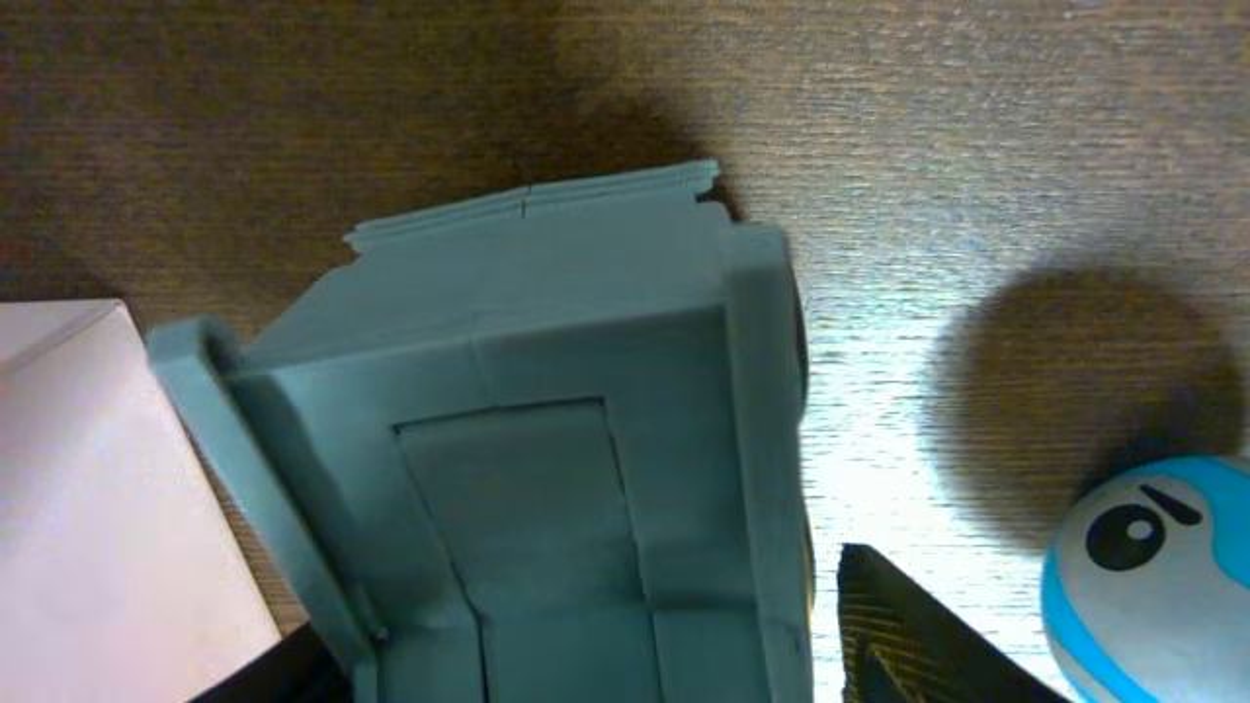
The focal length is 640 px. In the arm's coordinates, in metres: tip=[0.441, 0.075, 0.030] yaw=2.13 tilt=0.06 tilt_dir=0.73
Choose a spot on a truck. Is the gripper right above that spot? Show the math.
Truck: pixel (567, 662)
Spot straight below the gripper: (617, 433)
Error right in the image ≈ -0.005 m
Error up in the image ≈ 0.010 m (measured in the arm's xy plane; from this camera angle, the point appears below the landing spot)
Image right, in the arm's axes = (cos(yaw), sin(yaw)) = (cos(2.13), sin(2.13)) = (-0.531, 0.848)
Image up, in the arm's axes = (-sin(yaw), cos(yaw)) = (-0.848, -0.531)
Move = error right × image right + error up × image up = -0.005 × (-0.531, 0.848) + 0.010 × (-0.848, -0.531) = (-0.006, -0.010) m
New position = tip + move = (0.441, 0.075) + (-0.006, -0.010) = (0.435, 0.065) m
Distance to move = √((-0.006)² + (-0.010)²) = 0.012 m
Lined up (within 0.02 m)? 0.012 < 0.02, so yes
